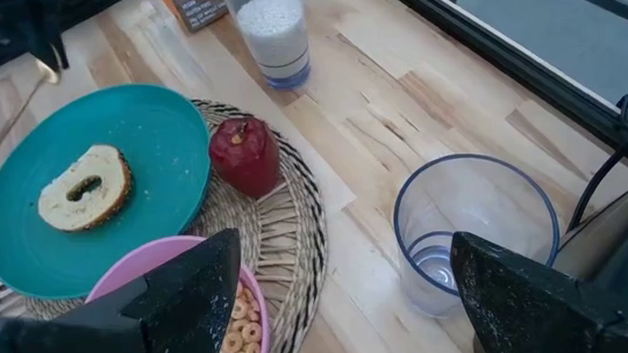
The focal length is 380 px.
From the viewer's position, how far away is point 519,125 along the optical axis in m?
0.40

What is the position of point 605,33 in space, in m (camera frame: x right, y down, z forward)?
(1.143, -0.564, 1.466)

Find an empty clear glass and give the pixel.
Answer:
[473, 229]

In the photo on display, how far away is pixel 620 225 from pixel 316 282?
0.23 m

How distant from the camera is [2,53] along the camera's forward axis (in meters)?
0.58

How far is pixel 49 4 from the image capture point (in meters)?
0.41

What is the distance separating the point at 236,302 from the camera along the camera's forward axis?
305mm

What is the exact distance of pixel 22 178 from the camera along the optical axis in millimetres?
428

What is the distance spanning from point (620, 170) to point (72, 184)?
1.826 feet

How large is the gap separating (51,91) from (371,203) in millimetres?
492

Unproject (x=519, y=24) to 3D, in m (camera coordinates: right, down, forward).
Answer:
(0.854, -0.632, 1.560)

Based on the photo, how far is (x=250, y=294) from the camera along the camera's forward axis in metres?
0.31

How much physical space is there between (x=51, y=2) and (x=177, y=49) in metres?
0.16

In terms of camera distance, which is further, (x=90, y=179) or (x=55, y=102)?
(x=55, y=102)

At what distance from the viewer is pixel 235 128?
1.134ft

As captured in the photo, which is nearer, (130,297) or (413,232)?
(130,297)

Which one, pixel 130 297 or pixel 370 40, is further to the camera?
pixel 370 40

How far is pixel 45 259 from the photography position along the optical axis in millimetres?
381
